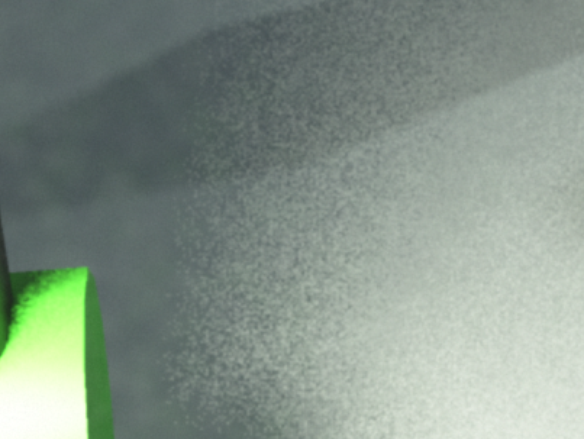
Estimate the distance from the camera to pixel column 439, row 55. In inches, please.
=> 34.9 inches.
Figure out whether pixel column 573, row 438 or pixel column 42, row 413 is nearer the camera.
=> Pixel column 42, row 413.
Estimate the distance from the camera to pixel column 329, row 402. In inches, please.
=> 28.4 inches.
depth from camera for pixel column 102, row 403
In inches, please.
=> 18.5 inches.
Checking: how far is pixel column 329, row 402 from pixel column 207, row 151 in inches?
=> 6.6 inches.
pixel column 558, row 371 further than 40 inches from cam
Reply YES or NO.
=> NO.
Give me the depth of pixel column 207, row 151. In inches, please.
=> 33.0 inches.
Please determine how far apart pixel column 558, row 371 and pixel column 439, row 55 are. In inches, please.
=> 8.6 inches.
